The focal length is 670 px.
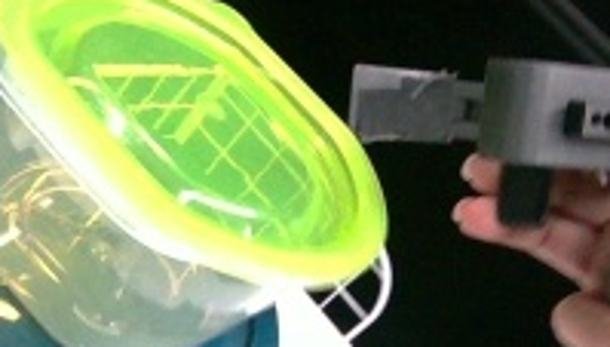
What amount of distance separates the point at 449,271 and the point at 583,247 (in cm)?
80.8

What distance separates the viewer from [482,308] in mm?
1047

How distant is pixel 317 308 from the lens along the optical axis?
368 millimetres

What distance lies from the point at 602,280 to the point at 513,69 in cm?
13.8

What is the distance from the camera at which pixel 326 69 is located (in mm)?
1263

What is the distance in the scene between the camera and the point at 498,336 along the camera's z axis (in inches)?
41.24

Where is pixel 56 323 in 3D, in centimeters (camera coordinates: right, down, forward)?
(-6.1, 3.7, 15.6)

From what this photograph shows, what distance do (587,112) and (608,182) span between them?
10.8 centimetres

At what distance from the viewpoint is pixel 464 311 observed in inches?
41.70

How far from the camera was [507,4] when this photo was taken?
1.113 meters

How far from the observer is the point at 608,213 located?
10.28 inches

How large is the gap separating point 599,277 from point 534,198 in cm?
4.3

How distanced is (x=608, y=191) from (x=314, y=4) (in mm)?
1046

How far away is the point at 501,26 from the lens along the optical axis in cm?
112.1

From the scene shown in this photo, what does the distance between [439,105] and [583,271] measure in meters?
0.091

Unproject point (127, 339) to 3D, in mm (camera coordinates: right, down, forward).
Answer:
(-44, 41, 159)

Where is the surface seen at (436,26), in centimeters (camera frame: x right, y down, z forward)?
(22.0, -24.8, 116.5)

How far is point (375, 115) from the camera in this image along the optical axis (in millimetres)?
240
